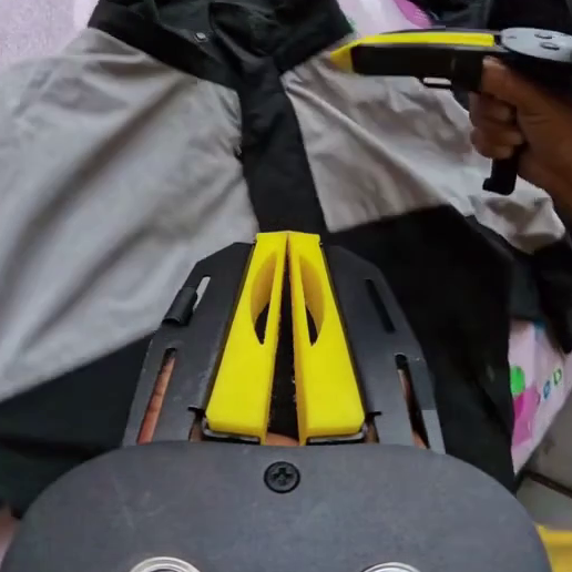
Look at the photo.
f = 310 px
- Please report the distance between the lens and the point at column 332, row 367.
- Approximately 77 mm.
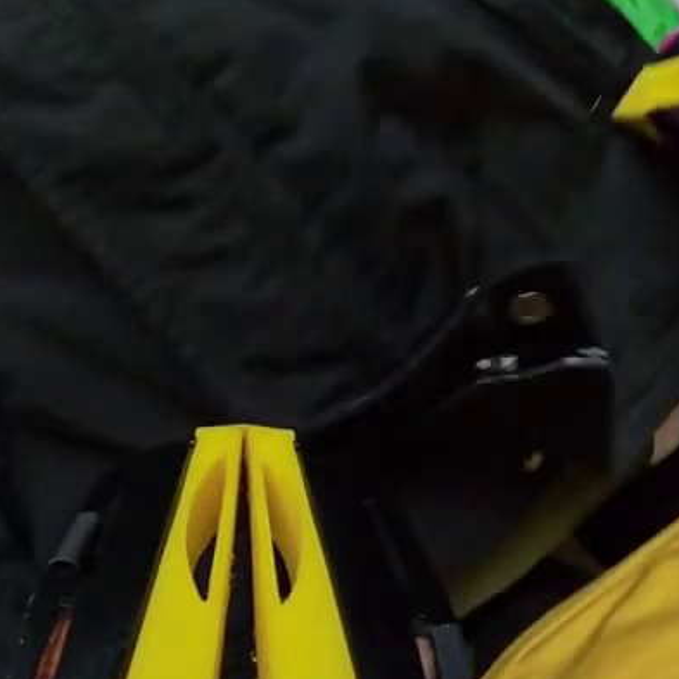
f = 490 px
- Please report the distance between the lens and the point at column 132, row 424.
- Approximately 195 mm.
